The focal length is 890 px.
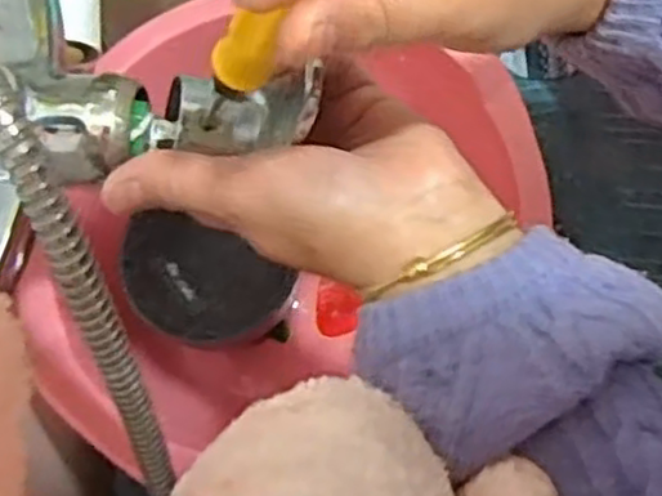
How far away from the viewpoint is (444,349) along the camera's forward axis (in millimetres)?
278

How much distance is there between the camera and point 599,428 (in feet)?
0.893

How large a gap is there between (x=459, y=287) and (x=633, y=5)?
0.102 metres

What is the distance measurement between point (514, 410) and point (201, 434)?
32.1cm

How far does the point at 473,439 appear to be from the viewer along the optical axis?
26.2 cm

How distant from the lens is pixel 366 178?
293mm

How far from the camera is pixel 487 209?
0.977ft

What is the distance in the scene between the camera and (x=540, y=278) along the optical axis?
279 millimetres

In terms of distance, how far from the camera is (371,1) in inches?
8.69

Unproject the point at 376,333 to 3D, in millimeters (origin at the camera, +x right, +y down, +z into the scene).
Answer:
(15, 26, 289)

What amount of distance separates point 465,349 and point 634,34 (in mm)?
112

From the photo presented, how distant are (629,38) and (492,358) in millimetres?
109

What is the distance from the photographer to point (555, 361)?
25.9 cm

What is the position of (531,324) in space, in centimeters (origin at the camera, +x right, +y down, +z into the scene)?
(6.0, 2.2, 27.0)

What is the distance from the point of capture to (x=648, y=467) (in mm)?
272

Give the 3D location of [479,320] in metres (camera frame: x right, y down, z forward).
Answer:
(0.046, 0.022, 0.275)

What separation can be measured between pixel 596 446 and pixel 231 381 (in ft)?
1.110

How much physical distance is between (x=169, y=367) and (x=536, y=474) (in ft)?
1.135
